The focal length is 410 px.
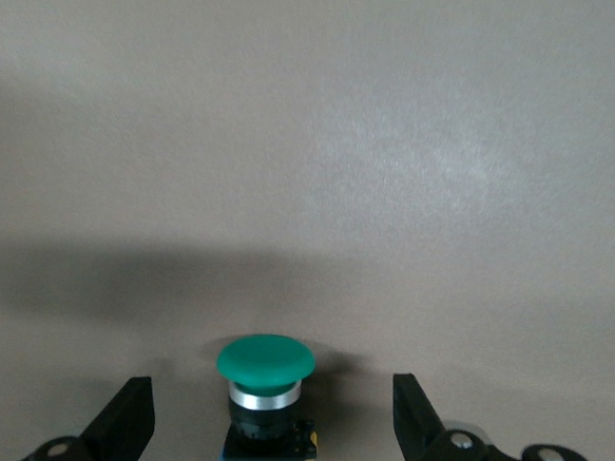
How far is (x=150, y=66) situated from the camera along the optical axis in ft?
0.557

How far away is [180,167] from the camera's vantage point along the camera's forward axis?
0.562 feet

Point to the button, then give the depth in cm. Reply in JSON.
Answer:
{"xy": [266, 365], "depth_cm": 15.1}

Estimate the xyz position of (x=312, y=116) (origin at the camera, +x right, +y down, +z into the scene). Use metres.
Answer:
(0.002, -0.047, 0.170)

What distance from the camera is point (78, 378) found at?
0.573ft

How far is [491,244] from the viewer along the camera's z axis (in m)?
0.172

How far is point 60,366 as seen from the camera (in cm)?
17.5

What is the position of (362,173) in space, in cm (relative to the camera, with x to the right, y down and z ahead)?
(2.3, -2.4, 17.1)

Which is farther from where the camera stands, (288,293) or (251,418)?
(288,293)

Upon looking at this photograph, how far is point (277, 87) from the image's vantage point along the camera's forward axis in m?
0.170

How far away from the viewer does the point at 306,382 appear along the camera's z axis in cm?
17.5

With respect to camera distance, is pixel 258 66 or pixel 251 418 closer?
pixel 251 418

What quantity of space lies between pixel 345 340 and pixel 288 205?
0.062 m

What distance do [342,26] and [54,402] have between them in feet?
0.668

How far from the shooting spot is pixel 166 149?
0.171 m

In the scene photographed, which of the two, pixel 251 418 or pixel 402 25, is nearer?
pixel 251 418

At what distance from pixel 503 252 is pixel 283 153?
10.2 cm

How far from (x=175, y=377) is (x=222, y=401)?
0.074ft
